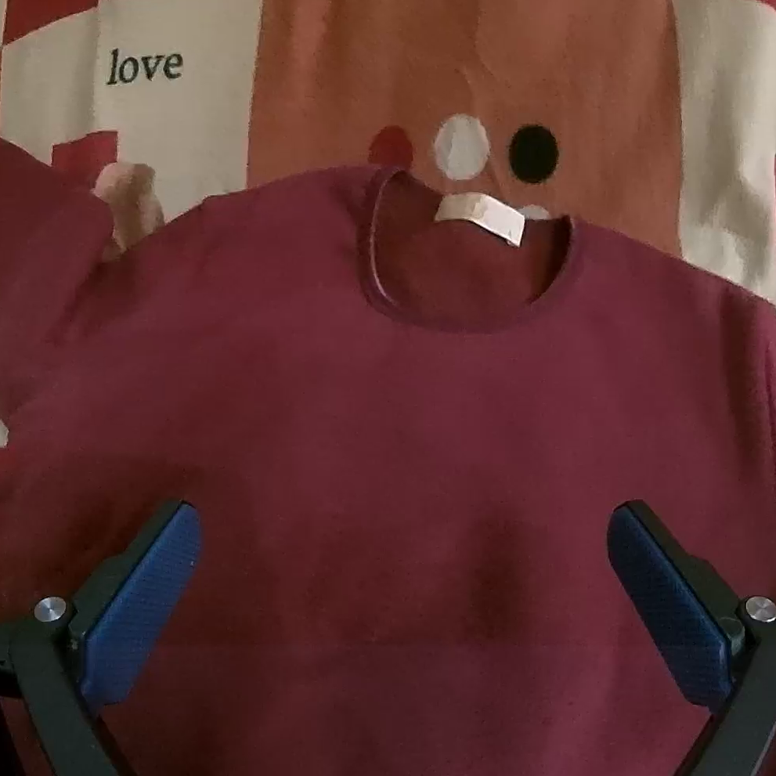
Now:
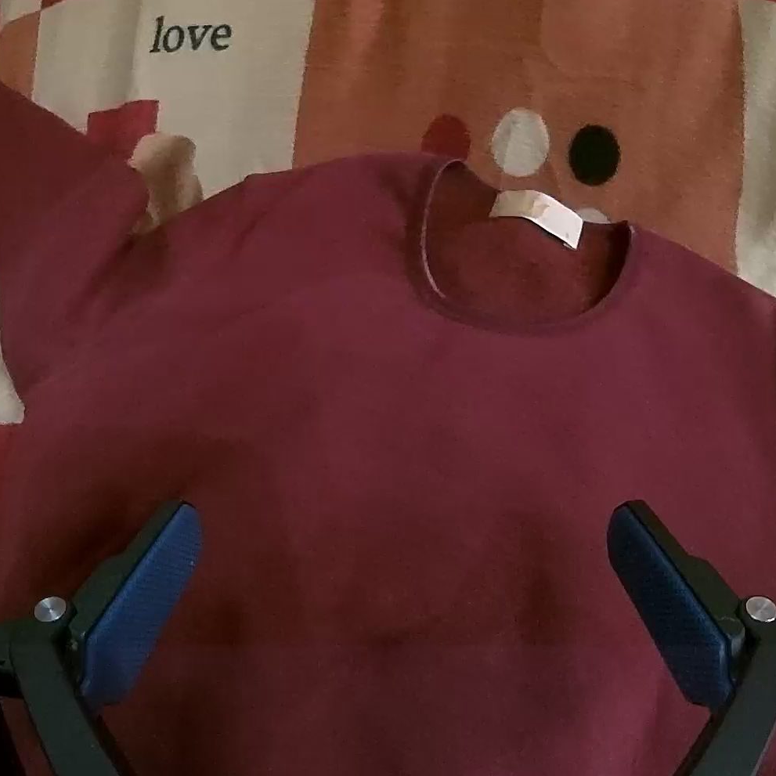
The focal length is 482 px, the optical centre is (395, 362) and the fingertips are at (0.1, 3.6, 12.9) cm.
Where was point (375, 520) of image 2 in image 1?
[345, 520]
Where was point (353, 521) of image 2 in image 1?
[325, 521]
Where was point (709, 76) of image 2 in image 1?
[645, 68]
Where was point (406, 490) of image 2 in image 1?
[371, 489]
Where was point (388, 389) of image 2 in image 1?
[346, 393]
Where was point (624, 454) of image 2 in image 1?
[576, 442]
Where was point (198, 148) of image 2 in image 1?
[157, 174]
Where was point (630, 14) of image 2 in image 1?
[565, 15]
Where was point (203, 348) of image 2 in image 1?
[172, 364]
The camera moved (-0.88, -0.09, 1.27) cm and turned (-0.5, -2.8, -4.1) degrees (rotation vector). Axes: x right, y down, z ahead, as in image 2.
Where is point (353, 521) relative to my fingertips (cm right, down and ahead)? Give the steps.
In image 1: (325, 521)
Lens distortion: too large to triangulate
Depth by eye ~ 14.3 cm
Right of the camera ~ -1.3 cm
Down from the camera ~ 4.9 cm
From the fingertips = (right, down, depth) - fingertips = (-1.3, 4.9, 14.3) - (0.1, 3.6, 12.9) = (-1.4, 1.3, 1.4) cm
If I closed now, would that point be between the fingertips? maybe
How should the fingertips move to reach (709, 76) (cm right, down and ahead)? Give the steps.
In image 1: (645, 68)
Lens distortion: too large to triangulate
Depth by eye ~ 18.5 cm
Right of the camera ~ 17.0 cm
Down from the camera ~ -15.5 cm
From the fingertips = (right, down, depth) - fingertips = (17.0, -15.5, 18.5) - (0.1, 3.6, 12.9) = (16.9, -19.1, 5.6) cm
If I closed now, would that point be between the fingertips? no
